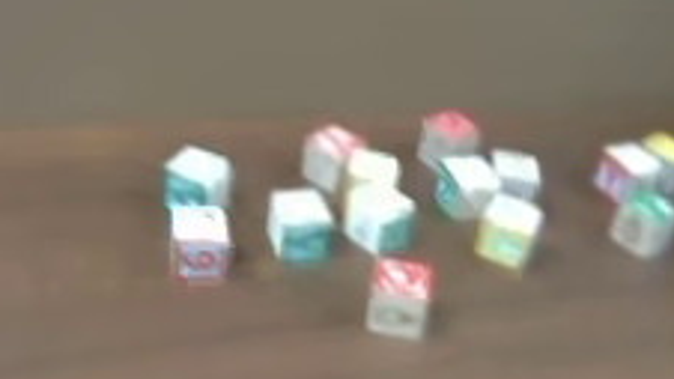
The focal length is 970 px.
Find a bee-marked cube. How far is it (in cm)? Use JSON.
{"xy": [401, 279], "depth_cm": 52.6}
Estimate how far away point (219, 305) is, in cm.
53.1
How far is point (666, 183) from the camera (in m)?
0.685
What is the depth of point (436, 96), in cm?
75.3
